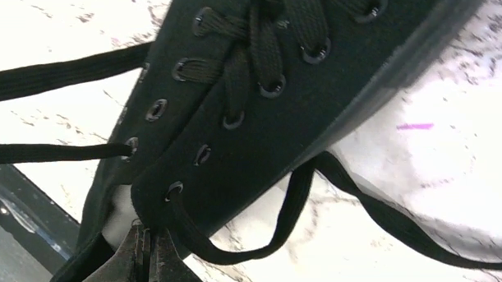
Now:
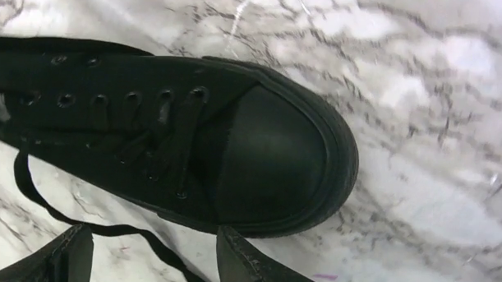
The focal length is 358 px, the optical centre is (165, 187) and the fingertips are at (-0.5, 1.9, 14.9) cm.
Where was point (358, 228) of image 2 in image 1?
[468, 49]
